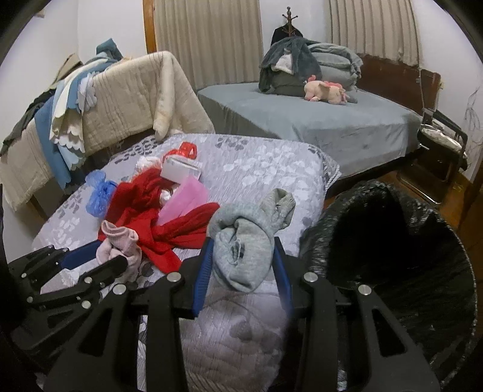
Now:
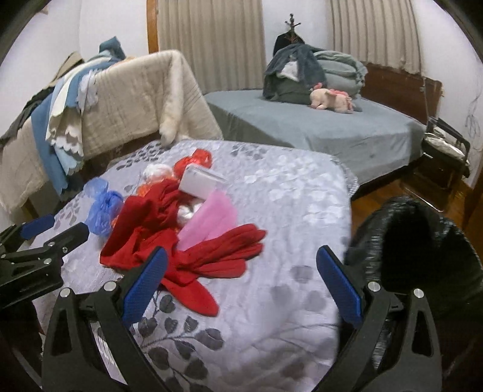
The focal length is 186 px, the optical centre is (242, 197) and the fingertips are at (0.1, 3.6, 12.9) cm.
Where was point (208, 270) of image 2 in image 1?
[180, 241]
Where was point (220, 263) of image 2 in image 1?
[191, 235]
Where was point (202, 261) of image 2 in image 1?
[175, 233]
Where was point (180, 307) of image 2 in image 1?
[157, 272]
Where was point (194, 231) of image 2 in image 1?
[170, 210]
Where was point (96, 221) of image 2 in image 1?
[95, 205]
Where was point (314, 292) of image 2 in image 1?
[264, 263]
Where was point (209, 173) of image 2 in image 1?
[184, 162]
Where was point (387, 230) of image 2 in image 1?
[346, 211]
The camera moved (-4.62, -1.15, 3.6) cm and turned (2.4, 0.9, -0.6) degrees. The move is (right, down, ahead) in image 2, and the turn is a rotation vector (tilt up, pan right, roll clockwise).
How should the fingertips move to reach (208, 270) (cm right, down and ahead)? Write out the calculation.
Same point in image 1: (180, 241)
Lens distortion: too large to triangulate
Estimated depth ≈ 17.5 cm
Right of the camera ≈ -3.5 cm
Down from the camera ≈ 7.4 cm
From the fingertips = (right, down, depth) − fingertips = (-3.5, 7.4, 17.5) − (0.1, 3.6, 12.9) = (-3.6, 3.8, 4.6) cm
Would the fingertips close on that exact spot? no
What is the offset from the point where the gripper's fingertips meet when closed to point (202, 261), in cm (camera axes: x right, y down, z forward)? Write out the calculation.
Same point in image 1: (175, 233)
Lens distortion: too large to triangulate
Estimated depth ≈ 17.4 cm
Right of the camera ≈ -3.9 cm
Down from the camera ≈ 6.3 cm
From the fingertips = (right, down, depth) − fingertips = (-3.9, 6.3, 17.4) − (0.1, 3.6, 12.9) = (-4.0, 2.7, 4.5) cm
Would the fingertips close on that exact spot? no
